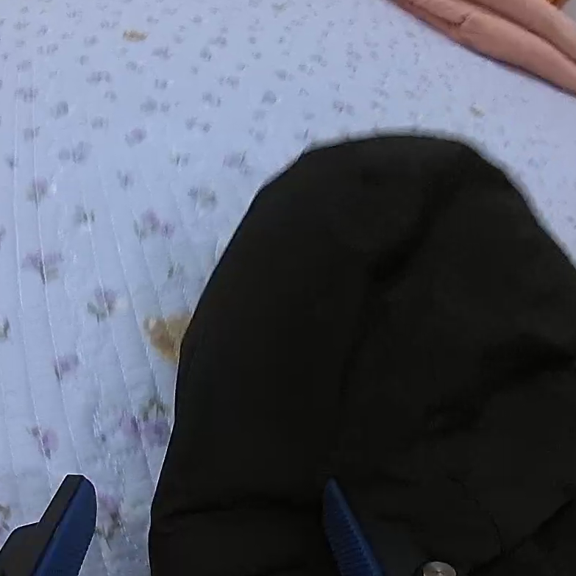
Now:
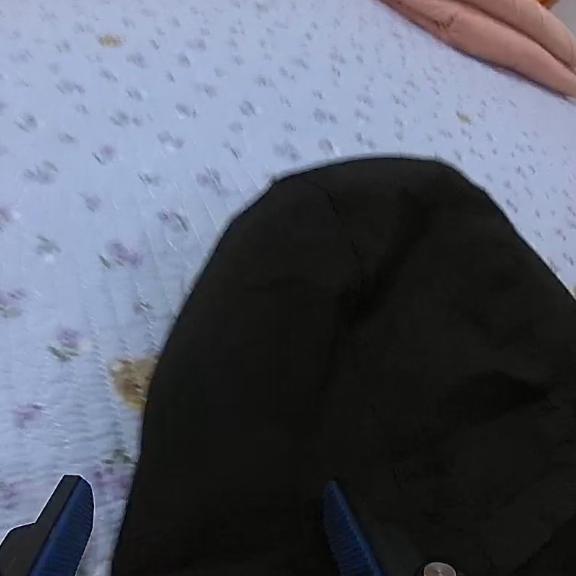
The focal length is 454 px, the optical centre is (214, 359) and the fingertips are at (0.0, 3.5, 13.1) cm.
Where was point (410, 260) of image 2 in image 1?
[431, 229]
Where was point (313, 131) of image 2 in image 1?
[331, 120]
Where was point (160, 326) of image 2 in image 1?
[192, 288]
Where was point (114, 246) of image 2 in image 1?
[147, 217]
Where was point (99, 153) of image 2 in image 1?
[129, 136]
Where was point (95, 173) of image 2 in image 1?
[126, 153]
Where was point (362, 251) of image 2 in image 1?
[386, 218]
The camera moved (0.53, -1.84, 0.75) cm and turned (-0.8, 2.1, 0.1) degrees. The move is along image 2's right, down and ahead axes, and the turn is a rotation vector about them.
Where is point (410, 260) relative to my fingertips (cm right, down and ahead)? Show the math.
Match in image 1: (431, 229)
Lens distortion: too large to triangulate
Depth ≈ 17.2 cm
Right of the camera ≈ 8.1 cm
Down from the camera ≈ -4.1 cm
Offset = (right, down, depth) − fingertips = (8.1, -4.1, 17.2) − (0.0, 3.5, 13.1) = (8.1, -7.6, 4.1) cm
Between the fingers? no
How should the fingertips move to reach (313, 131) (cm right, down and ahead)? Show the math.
Match in image 1: (331, 120)
Lens distortion: too large to triangulate
Depth ≈ 26.9 cm
Right of the camera ≈ 6.6 cm
Down from the camera ≈ -15.2 cm
Offset = (right, down, depth) − fingertips = (6.6, -15.2, 26.9) − (0.0, 3.5, 13.1) = (6.6, -18.7, 13.8) cm
Between the fingers? no
